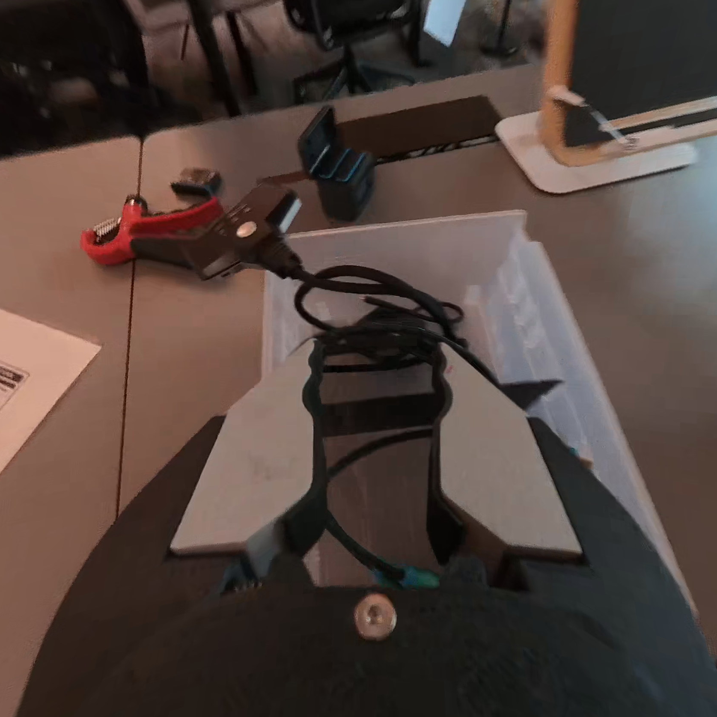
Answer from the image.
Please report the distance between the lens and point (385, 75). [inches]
around 73.7 inches
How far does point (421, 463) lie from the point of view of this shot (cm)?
around 29.2 centimetres
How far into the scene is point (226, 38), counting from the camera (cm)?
around 240.3 centimetres
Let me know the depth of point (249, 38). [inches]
around 92.9 inches
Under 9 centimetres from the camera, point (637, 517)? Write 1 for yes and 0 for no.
0
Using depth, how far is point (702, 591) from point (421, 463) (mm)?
around 222 millimetres
